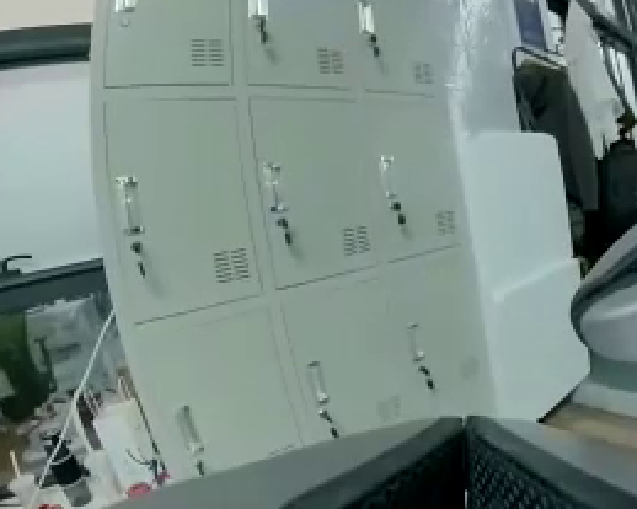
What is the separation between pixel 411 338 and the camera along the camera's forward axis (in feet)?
3.219

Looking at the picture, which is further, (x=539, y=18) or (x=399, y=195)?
(x=539, y=18)

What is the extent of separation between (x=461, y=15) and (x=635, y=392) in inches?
62.06

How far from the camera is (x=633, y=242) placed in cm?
11.5

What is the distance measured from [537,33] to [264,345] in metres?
2.385

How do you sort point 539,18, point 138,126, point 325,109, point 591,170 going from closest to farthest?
point 138,126 → point 325,109 → point 591,170 → point 539,18

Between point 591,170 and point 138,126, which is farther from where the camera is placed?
point 591,170

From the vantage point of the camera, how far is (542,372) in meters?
1.110

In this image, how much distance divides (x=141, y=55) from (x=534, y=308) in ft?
4.188

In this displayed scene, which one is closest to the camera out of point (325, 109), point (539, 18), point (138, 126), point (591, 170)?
point (138, 126)

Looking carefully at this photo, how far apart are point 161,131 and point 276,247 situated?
1.101 feet

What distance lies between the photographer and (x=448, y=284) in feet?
3.373

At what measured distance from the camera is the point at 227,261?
816mm

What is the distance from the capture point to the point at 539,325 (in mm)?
1092

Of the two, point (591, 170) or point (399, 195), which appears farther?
point (591, 170)

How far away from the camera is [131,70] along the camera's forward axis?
73.6 cm

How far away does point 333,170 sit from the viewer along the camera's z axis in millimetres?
899

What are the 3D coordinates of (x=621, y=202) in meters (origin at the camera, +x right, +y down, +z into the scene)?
(1.284, -0.225, 1.234)

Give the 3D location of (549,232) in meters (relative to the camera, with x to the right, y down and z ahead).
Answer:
(0.807, -0.076, 1.139)

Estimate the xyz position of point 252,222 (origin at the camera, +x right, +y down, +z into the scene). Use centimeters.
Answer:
(-14.2, -6.7, 83.4)

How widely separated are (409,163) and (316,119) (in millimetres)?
280

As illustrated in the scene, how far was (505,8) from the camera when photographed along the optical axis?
173.5 cm

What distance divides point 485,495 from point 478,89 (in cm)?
132.9
